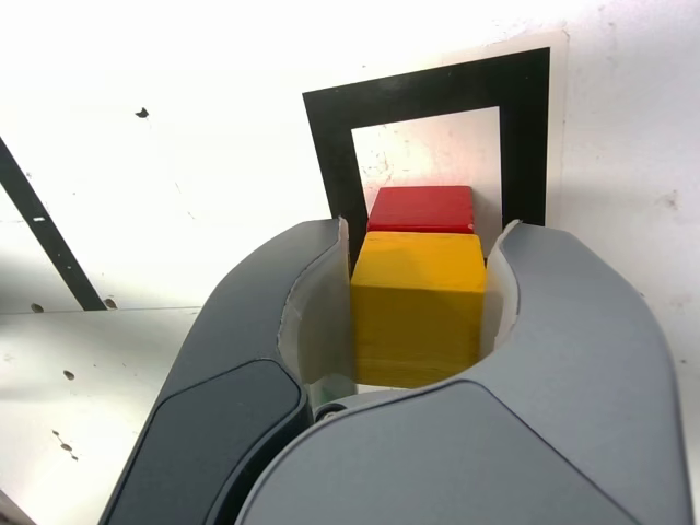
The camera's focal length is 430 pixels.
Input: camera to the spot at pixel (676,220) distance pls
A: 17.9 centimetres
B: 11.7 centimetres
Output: A
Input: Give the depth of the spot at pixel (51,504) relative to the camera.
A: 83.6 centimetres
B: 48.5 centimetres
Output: B
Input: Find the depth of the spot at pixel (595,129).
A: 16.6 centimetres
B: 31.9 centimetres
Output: A
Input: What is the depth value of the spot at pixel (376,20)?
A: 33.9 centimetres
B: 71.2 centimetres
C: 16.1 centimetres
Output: C
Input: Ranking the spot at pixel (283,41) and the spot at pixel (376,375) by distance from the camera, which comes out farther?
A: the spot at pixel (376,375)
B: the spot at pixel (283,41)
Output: B
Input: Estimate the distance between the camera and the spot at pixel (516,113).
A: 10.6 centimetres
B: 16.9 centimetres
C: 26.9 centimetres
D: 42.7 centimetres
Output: B
